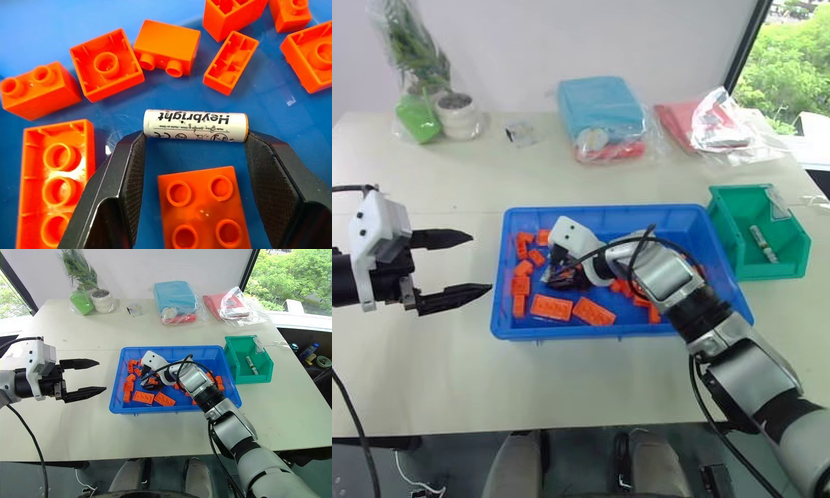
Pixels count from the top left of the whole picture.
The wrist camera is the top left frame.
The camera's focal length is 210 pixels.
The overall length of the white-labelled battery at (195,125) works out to 0.05 m.
